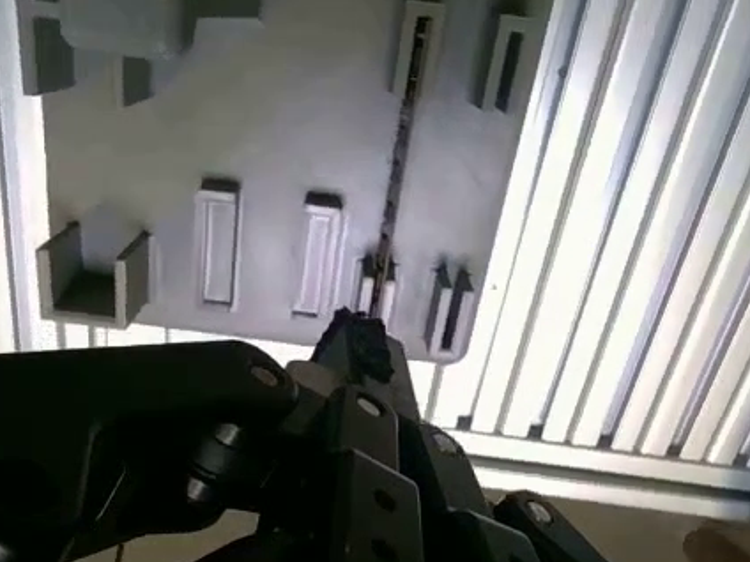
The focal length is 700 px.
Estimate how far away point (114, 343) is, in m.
0.365
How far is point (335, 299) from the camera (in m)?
0.335
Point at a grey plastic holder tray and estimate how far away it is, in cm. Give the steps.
Pixel: (230, 131)
Edges: (48, 162), (510, 162)
Size in pixels = 510 − 48 = 462 px
True size ≈ 20.5 cm
Distance = focal length × true size / size in pixels = 700 × 20.5 / 462 = 31.1 cm
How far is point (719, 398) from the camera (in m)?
0.371
